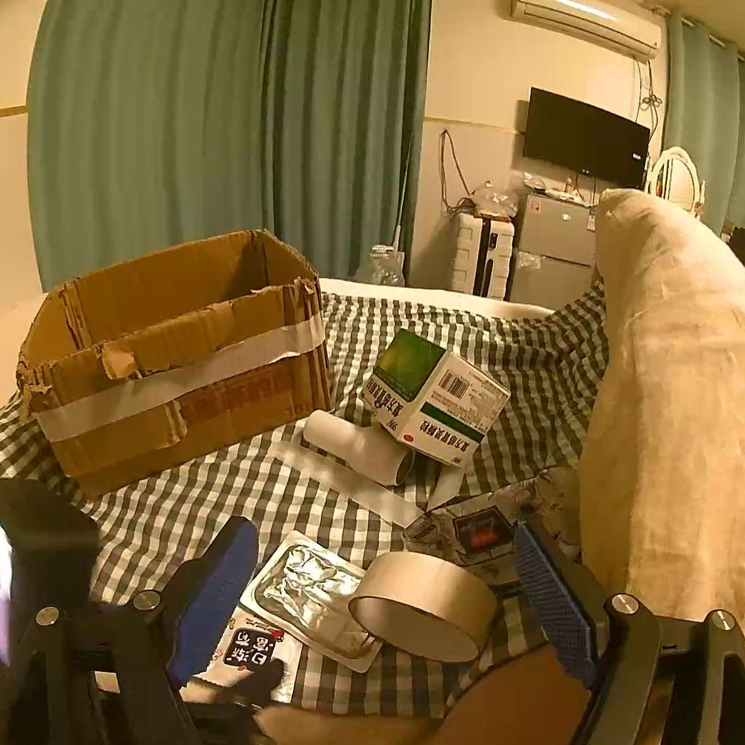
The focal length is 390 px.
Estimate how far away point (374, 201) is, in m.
1.927
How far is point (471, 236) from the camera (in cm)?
159.6
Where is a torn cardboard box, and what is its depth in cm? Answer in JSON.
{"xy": [153, 362], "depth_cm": 24.2}
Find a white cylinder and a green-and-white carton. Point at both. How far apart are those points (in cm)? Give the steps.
White cylinder: pixel (371, 452), depth ≈ 31.4 cm
Green-and-white carton: pixel (437, 404), depth ≈ 28.3 cm
Difference in the image plane ≈ 6.3 cm
Depth difference = 31.4 - 28.3 = 3.1 cm
Distance = √(difference in the image plane² + depth difference²) = √(6.3² + 3.1²) = 7.0 cm
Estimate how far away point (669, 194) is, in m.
1.632
